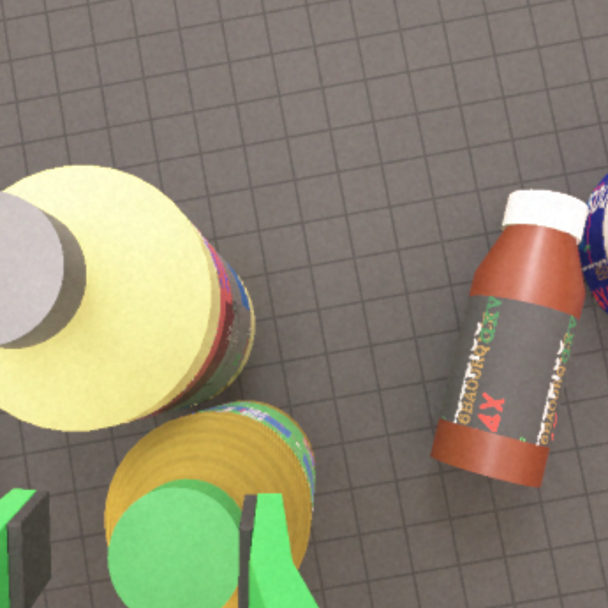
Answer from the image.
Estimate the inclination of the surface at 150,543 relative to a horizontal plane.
about 0 deg

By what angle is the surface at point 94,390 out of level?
about 56 deg

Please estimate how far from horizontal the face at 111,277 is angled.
about 56 deg

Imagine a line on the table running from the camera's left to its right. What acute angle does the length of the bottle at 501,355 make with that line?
about 75 deg

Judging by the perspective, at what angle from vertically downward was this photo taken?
about 6 deg

